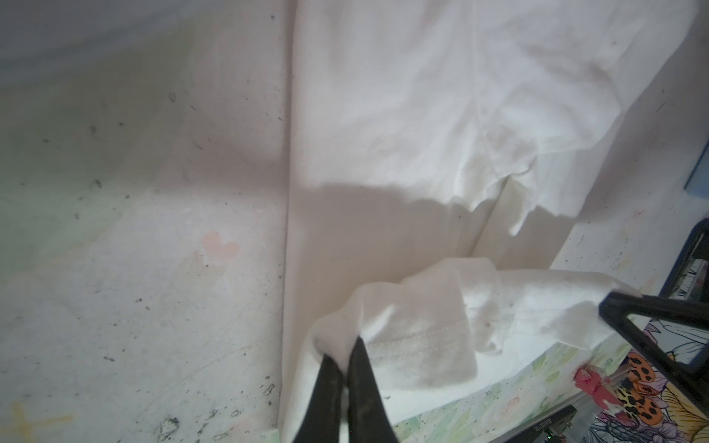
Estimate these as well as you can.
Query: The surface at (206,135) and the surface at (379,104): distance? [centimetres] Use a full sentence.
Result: The surface at (206,135) and the surface at (379,104) sit about 7.3 centimeters from each other.
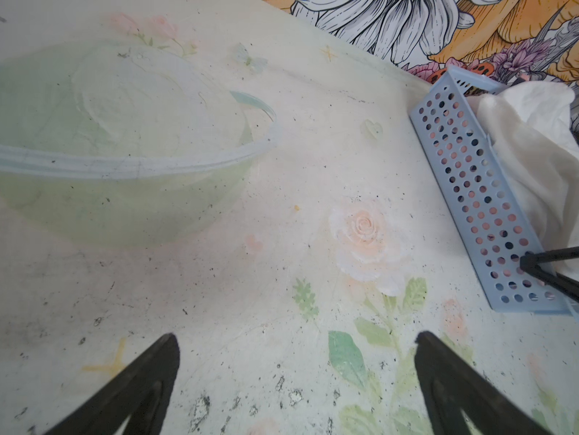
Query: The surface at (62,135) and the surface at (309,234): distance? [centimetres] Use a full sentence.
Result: The surface at (62,135) and the surface at (309,234) sit about 21.3 centimeters from each other.
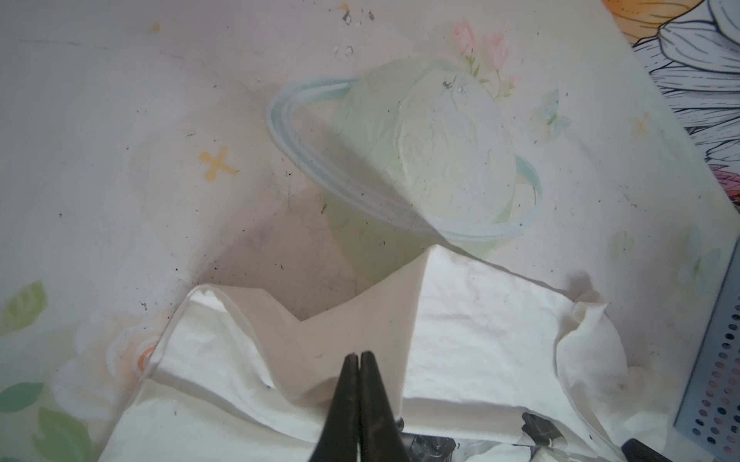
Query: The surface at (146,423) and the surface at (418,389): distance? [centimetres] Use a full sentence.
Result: The surface at (146,423) and the surface at (418,389) sit about 21.7 centimeters from each other.
